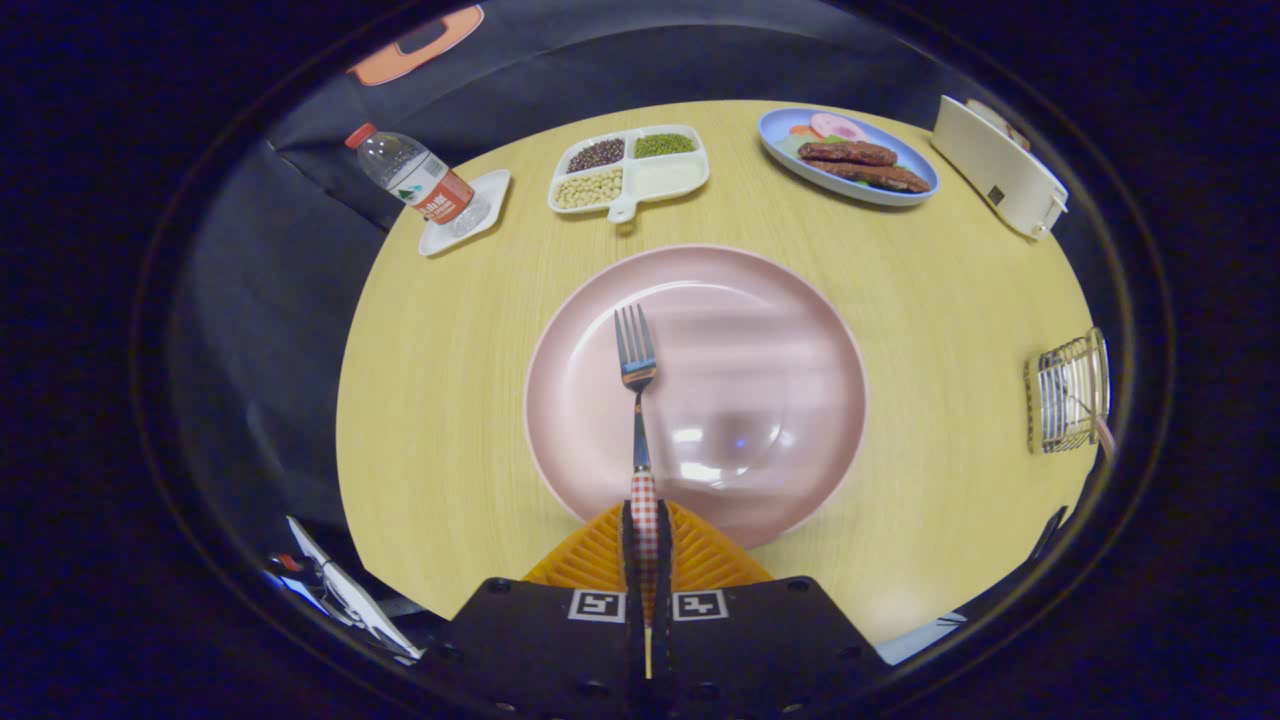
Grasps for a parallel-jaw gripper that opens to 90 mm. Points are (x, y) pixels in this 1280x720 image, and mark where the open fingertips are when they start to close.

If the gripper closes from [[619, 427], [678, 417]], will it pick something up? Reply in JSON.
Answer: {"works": false, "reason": "misses"}

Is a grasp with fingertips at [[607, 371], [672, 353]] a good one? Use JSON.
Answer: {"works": true}

